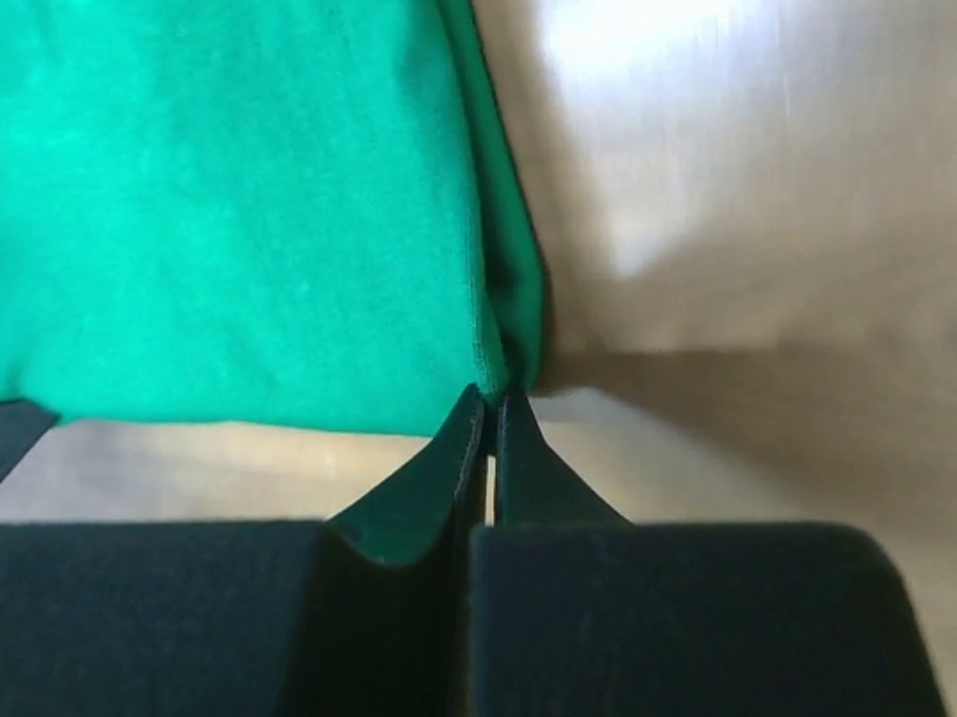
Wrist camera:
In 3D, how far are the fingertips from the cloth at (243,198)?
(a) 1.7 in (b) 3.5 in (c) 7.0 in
(b)
